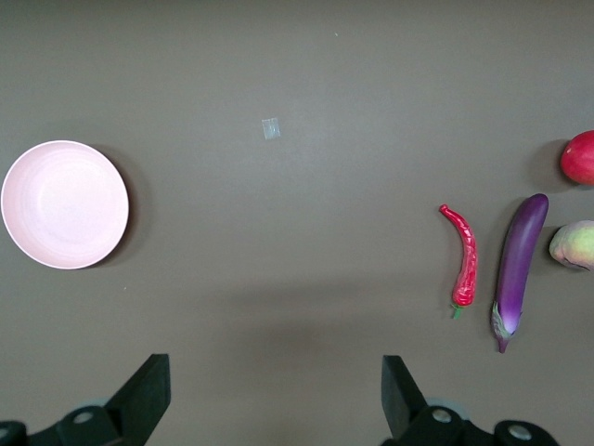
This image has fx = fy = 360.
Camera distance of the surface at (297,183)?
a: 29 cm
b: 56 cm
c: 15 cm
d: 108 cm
b
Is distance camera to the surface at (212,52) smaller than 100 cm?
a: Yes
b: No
a
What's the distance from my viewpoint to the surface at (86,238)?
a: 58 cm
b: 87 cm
a
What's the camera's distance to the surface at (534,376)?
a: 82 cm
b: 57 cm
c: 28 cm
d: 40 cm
b
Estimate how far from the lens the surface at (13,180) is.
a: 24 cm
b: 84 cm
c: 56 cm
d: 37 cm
c
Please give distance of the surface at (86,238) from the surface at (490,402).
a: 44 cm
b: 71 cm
b
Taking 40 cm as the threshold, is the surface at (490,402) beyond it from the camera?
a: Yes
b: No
a
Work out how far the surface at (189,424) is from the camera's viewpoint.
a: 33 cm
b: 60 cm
b
